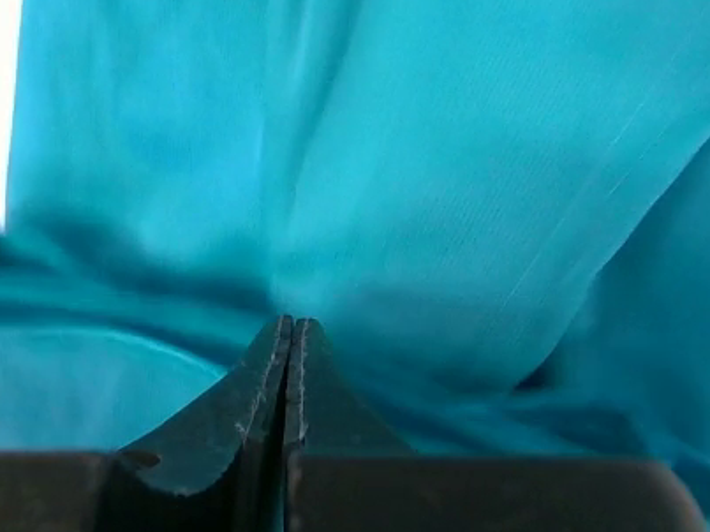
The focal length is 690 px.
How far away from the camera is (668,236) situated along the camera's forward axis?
16.0 centimetres

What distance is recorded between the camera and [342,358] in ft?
0.571

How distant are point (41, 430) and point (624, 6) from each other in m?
0.197

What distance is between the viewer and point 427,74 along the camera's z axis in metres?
0.157

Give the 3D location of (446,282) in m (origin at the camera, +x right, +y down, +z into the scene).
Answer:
(0.021, 0.004, 0.163)

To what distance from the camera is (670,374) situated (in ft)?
0.532

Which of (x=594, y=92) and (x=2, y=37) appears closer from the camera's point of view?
(x=594, y=92)

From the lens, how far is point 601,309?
0.165m

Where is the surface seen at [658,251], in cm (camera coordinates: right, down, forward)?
(6.9, -0.3, 16.0)

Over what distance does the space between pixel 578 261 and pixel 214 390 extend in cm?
9.3

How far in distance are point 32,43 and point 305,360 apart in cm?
13.7

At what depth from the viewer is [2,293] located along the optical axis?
196mm

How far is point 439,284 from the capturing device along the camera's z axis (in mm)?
164

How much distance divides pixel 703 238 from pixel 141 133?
0.142 meters

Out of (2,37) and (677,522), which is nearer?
(677,522)

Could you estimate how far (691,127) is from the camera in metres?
0.150

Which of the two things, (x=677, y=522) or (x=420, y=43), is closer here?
(x=677, y=522)

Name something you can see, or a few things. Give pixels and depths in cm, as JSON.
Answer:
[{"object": "teal cloth", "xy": [446, 92], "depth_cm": 15.6}]
